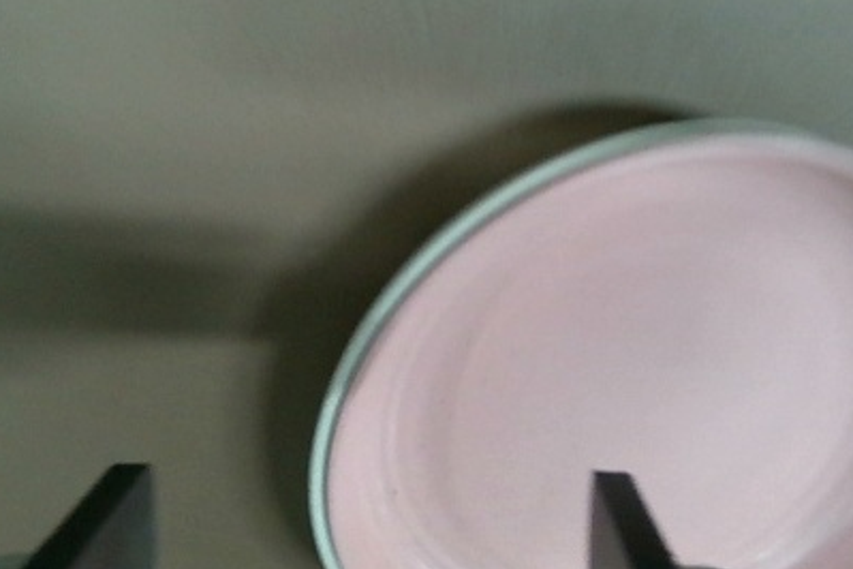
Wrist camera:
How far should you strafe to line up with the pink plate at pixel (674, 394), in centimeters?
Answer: right 8.7
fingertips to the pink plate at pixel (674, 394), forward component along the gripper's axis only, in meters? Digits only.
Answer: 0.089
